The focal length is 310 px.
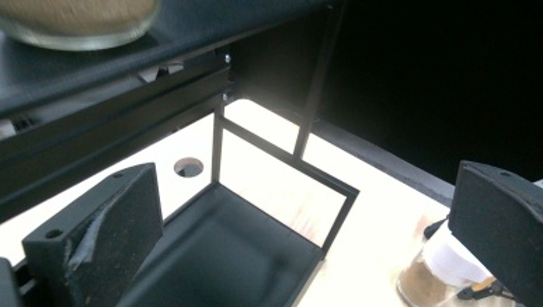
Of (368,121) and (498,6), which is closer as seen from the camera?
(498,6)

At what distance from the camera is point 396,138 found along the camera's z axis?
612mm

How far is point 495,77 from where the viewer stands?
0.472m

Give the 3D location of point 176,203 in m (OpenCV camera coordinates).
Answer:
(-0.130, 0.069, 0.418)

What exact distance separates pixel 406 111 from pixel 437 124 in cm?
5.9

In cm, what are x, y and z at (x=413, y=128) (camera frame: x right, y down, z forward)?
(27.5, -4.9, 58.5)

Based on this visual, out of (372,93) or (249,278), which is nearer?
(249,278)

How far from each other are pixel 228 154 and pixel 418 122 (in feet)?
1.195

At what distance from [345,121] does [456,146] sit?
21.5 centimetres

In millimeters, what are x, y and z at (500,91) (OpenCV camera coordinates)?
(365, -99, 477)

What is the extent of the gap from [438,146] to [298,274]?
387 millimetres

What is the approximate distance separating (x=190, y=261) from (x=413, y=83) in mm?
474

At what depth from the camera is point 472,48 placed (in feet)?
1.547

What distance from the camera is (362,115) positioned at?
2.068 ft

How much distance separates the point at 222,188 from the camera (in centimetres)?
44.7

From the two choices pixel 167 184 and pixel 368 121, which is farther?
pixel 368 121

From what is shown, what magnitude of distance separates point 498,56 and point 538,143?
6.13 inches

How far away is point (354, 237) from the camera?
16.85 inches

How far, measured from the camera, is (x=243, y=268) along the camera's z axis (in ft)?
1.177

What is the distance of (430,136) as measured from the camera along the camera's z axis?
1.883ft

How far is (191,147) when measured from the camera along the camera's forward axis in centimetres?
50.5
